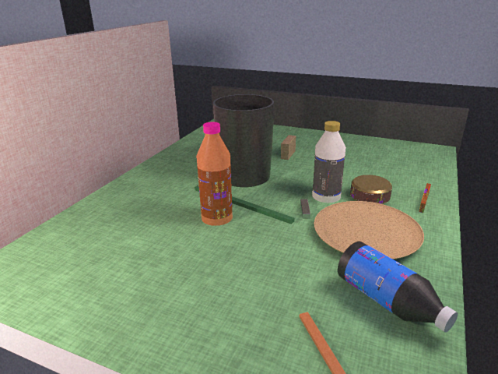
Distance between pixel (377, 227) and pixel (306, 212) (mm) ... 136
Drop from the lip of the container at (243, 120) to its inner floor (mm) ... 180
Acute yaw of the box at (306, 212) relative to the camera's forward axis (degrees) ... 2
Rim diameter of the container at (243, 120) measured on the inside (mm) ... 128
